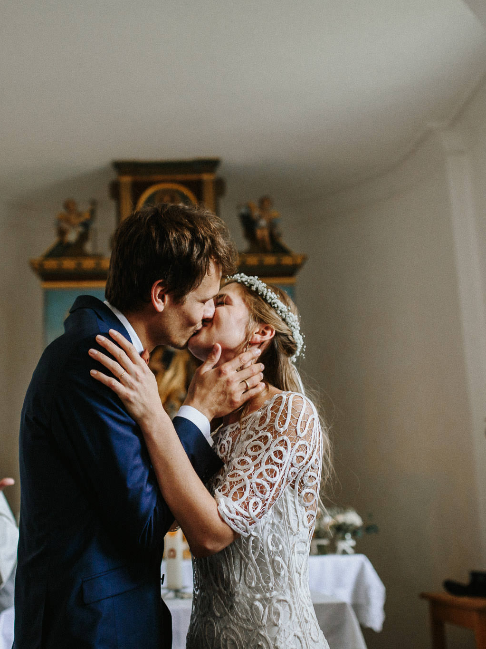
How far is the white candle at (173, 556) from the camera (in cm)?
376.6
